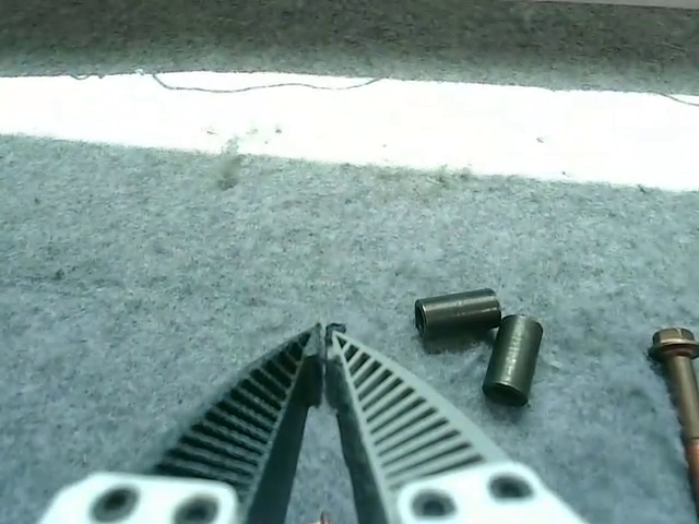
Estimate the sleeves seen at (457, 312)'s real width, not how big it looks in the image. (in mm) approximately 16 mm
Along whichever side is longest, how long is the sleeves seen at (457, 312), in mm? approximately 37 mm
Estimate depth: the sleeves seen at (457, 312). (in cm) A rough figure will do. approximately 21 cm
